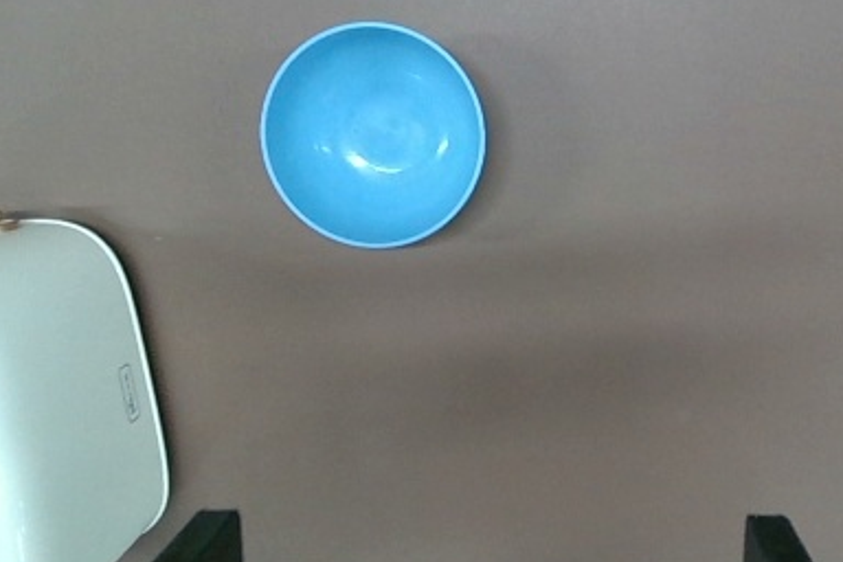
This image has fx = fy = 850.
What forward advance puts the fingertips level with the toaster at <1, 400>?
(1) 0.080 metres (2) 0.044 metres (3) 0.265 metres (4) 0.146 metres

3

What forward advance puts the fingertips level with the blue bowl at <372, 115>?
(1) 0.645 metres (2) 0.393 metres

2

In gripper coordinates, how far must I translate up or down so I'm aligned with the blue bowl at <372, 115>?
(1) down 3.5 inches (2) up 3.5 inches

2

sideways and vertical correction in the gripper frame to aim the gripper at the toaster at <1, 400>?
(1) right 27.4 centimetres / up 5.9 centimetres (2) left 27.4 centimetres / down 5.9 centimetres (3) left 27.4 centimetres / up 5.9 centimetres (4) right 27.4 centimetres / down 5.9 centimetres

2

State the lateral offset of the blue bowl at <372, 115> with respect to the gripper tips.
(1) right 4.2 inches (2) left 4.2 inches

2

